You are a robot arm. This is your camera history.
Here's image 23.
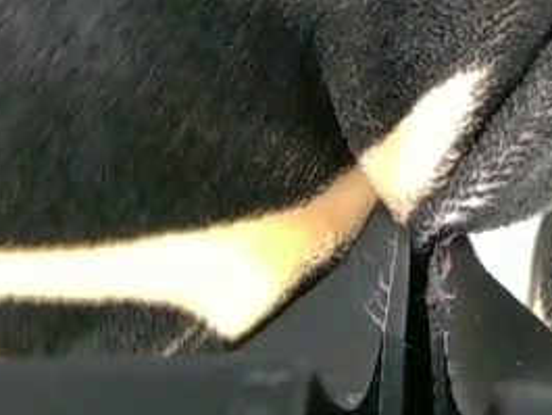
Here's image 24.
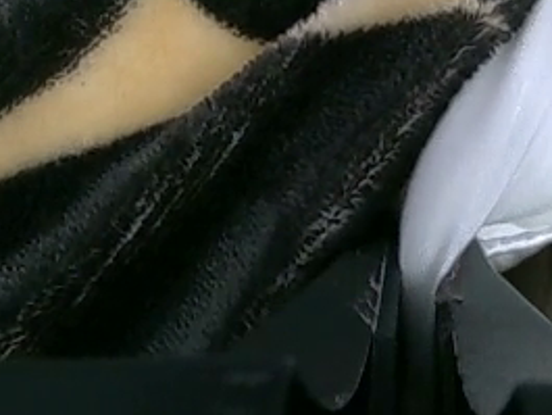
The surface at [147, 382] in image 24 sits 4cm from the camera.
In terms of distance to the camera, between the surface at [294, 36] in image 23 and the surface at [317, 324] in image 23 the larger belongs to the surface at [294, 36] in image 23.
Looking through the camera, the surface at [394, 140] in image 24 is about 13cm away.
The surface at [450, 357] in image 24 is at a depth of 8cm.
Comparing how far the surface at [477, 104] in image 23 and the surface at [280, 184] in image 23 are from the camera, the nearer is the surface at [477, 104] in image 23.
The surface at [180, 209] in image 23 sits 15cm from the camera.
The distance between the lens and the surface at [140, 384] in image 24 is 4cm.
